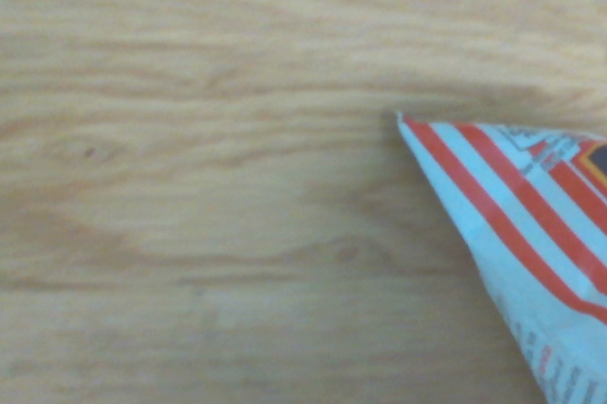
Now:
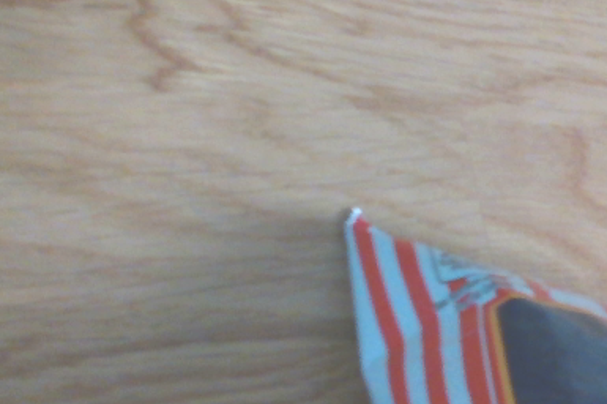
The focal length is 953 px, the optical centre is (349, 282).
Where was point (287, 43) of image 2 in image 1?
out of view
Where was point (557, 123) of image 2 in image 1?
out of view
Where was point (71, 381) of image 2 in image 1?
[253, 109]
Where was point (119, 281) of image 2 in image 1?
[286, 37]
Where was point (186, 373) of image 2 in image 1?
[340, 113]
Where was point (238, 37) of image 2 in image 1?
out of view
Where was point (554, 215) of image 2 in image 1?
out of view
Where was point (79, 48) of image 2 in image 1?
out of view
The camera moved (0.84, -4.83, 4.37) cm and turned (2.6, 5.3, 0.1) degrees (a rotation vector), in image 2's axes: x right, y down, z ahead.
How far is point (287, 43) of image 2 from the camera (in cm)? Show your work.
In image 1: out of view, so can't triangulate
Depth by eye ≈ 22.0 cm
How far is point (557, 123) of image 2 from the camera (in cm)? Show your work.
In image 1: out of view, so can't triangulate
Depth by eye ≈ 25.6 cm
